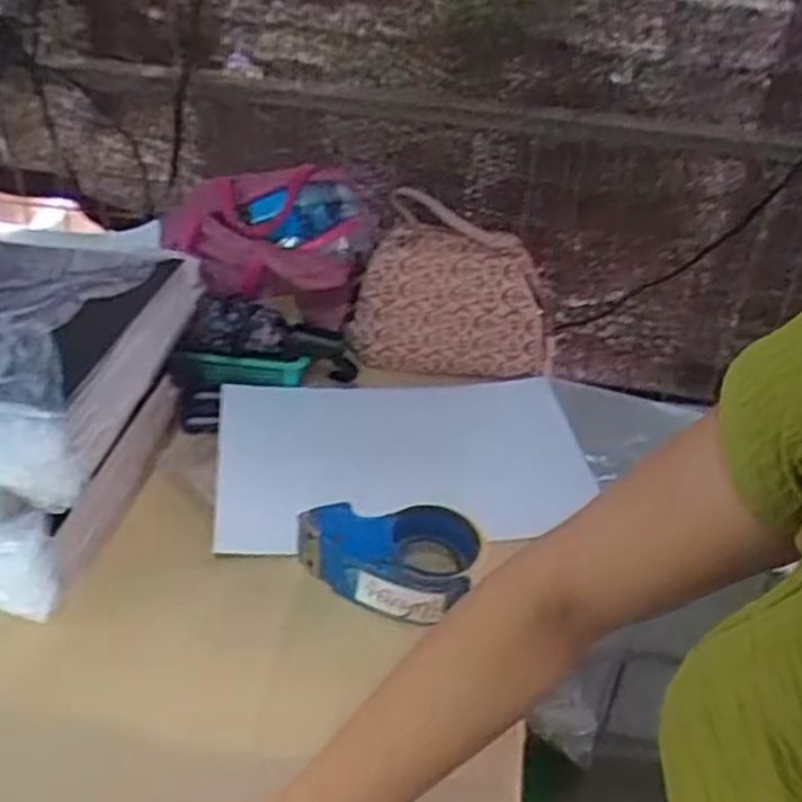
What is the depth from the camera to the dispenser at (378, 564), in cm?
72.8
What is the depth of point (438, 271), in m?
0.953
